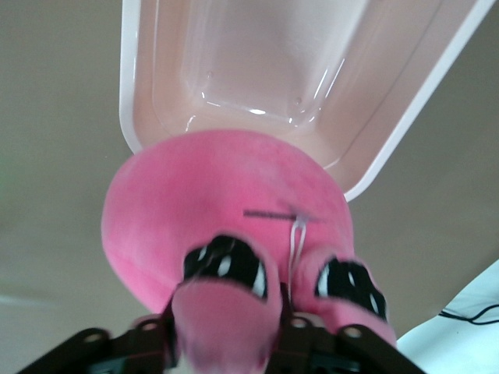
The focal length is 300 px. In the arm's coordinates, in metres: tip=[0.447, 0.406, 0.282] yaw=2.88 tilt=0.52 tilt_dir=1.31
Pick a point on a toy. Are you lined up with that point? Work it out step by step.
Toy: at (217, 216)
Going straight down, the gripper lands at: (240, 108)
Error right in the image: about -0.008 m
Error up in the image: about 0.028 m, ignoring height (the point only appears below the landing spot because of the viewpoint)
Image right, in the arm's axes = (cos(yaw), sin(yaw)) = (cos(2.88), sin(2.88)) = (-0.966, 0.259)
Image up, in the arm's axes = (-sin(yaw), cos(yaw)) = (-0.259, -0.966)
Move = error right * image right + error up * image up = -0.008 * (-0.966, 0.259) + 0.028 * (-0.259, -0.966) = (0.000, -0.029) m
Target = tip + move = (0.447, 0.406) + (0.000, -0.029) = (0.447, 0.377) m
Distance to move = sqrt(0.000^2 + (-0.029)^2) = 0.029 m
Lined up (within 0.02 m)? 0.029 >= 0.02, so no
